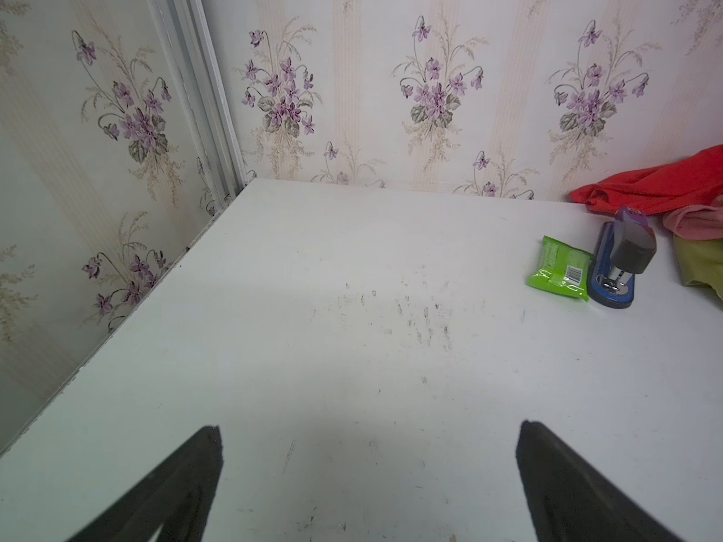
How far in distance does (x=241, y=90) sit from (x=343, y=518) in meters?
0.516

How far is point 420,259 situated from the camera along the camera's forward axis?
0.349m

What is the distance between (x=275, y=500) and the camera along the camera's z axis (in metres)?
0.188

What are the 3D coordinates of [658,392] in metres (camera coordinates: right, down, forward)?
(0.230, 0.088, 0.228)

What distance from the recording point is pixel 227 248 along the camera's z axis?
36.9 cm

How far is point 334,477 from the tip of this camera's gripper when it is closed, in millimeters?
126

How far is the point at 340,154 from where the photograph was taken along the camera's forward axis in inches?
19.14

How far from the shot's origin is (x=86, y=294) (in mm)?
320

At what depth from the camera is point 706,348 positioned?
25.4 centimetres

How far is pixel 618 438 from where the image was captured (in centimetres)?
20.5

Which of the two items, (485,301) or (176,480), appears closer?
(176,480)

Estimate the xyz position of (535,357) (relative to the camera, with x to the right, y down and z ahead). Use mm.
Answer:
(148, 69, 252)

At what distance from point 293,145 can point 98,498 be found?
1.442 ft

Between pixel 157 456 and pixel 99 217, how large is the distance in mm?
247

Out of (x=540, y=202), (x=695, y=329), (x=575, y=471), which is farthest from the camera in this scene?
(x=540, y=202)

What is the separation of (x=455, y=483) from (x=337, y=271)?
211 mm

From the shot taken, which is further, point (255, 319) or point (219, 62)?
point (219, 62)

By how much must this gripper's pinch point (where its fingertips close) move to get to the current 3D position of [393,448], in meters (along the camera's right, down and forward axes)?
(0.019, 0.062, 0.112)

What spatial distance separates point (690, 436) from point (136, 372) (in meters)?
0.413

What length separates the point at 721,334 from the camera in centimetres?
26.4

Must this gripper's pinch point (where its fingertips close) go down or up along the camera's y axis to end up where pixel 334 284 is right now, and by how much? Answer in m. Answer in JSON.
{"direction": "up", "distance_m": 0.037}

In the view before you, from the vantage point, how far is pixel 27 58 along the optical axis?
10.20 inches

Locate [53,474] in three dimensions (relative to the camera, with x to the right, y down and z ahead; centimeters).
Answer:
(-19.5, 12.1, 20.2)

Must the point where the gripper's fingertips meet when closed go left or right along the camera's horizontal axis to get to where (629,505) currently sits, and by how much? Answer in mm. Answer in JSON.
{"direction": "right", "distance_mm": 53}

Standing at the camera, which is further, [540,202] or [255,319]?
[540,202]

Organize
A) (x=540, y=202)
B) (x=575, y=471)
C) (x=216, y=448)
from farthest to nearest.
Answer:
(x=540, y=202), (x=216, y=448), (x=575, y=471)

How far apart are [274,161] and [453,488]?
0.479 meters
